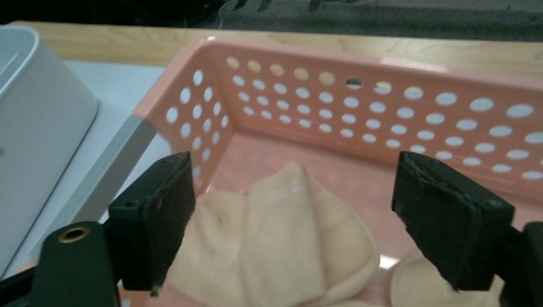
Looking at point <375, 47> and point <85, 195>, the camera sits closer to point <85, 195>.
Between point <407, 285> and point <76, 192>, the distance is 176 millimetres.
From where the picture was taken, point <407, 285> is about 150 millimetres away.
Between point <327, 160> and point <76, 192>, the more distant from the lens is point <327, 160>.
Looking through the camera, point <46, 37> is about 397 millimetres away.
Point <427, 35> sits 1164 millimetres from the camera.
